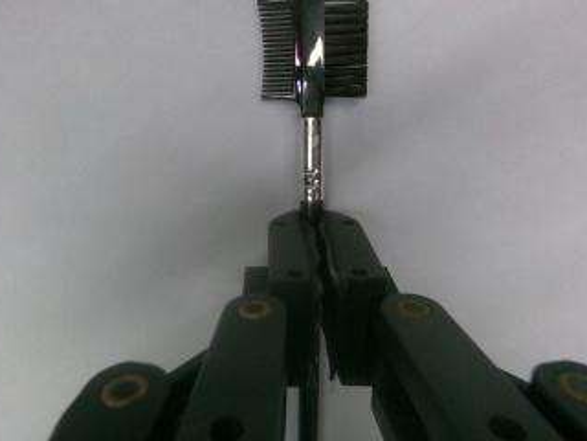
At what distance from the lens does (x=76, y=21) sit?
0.089 m

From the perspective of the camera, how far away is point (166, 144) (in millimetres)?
97

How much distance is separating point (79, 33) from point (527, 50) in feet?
0.352

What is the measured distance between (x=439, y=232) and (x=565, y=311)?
0.046 m

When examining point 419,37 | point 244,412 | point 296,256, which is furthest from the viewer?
point 419,37

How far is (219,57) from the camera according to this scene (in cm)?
9.4

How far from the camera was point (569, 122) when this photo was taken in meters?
0.104

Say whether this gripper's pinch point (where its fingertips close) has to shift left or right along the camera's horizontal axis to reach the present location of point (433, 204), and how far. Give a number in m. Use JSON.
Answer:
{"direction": "right", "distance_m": 0.033}

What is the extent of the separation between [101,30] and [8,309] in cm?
7.7

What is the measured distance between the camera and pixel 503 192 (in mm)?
107

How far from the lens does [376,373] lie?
0.248 ft

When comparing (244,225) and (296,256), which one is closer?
(296,256)

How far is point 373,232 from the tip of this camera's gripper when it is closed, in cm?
1.9

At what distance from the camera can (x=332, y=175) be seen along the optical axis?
10.2cm

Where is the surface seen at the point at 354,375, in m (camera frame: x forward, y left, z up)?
(0.078, -0.012, -0.030)

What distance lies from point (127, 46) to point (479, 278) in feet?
0.356

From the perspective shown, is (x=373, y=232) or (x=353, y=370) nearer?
(x=353, y=370)

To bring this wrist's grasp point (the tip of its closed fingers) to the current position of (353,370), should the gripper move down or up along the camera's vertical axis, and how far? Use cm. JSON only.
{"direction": "down", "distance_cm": 2.1}

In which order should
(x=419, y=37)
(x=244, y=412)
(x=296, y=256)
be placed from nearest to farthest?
(x=244, y=412) → (x=296, y=256) → (x=419, y=37)

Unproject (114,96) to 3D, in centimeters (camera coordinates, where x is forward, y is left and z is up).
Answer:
(9.3, 4.3, 3.0)

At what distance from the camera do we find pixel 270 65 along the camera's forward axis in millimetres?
87

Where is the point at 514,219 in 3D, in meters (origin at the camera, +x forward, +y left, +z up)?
(0.109, -0.059, 0.000)

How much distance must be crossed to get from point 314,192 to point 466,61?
4.9 centimetres

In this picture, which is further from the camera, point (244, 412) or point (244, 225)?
point (244, 225)

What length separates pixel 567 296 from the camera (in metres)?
0.115

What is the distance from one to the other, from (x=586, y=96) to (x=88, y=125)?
124 millimetres

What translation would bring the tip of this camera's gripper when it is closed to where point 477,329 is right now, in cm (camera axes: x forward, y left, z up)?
(0.1, -4.8, -2.4)
